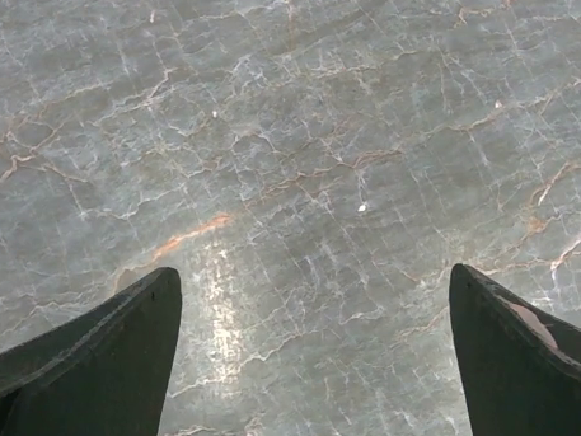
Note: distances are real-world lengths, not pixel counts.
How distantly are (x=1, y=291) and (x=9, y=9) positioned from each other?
17.3cm

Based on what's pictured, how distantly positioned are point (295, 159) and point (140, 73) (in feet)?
0.358

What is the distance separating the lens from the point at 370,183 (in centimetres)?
33.3

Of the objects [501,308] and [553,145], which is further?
[553,145]

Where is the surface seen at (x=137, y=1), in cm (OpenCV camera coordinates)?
(-9.4, -13.4, 34.2)

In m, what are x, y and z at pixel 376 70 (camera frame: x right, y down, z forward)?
(0.054, -0.091, 0.336)

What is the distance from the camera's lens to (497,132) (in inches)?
13.08

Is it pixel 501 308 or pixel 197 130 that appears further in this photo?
pixel 197 130

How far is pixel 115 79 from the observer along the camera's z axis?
1.119 feet

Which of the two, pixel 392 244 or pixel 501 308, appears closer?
pixel 501 308

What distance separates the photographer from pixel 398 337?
329 mm

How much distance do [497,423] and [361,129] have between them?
0.247 meters

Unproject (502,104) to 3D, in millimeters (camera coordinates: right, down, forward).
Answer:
(132, -70, 333)

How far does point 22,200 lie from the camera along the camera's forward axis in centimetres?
34.0

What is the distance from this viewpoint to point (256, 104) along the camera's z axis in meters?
0.338

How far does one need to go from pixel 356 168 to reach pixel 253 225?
0.072 m

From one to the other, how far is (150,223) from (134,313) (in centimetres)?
23.1

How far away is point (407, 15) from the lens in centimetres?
33.7

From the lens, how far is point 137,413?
116 mm

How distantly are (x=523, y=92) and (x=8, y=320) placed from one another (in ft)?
1.127

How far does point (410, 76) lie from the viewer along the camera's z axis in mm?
335
